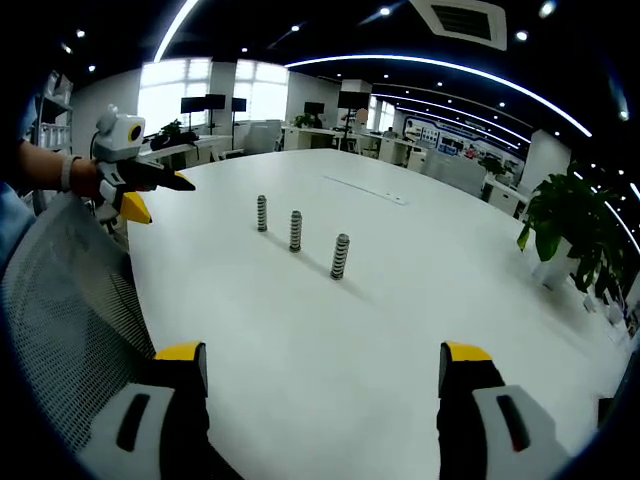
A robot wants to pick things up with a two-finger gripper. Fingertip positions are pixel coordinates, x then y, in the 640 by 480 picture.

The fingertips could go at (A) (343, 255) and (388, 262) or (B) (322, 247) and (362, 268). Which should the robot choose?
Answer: B

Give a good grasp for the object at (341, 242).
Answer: [[315, 255], [363, 261]]

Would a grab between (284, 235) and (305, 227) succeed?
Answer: Yes

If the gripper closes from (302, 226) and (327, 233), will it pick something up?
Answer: No

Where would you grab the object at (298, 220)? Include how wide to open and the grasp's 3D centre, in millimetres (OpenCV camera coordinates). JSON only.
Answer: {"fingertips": [[282, 226], [310, 239]], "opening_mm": 52, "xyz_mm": [-39, -21, 290]}

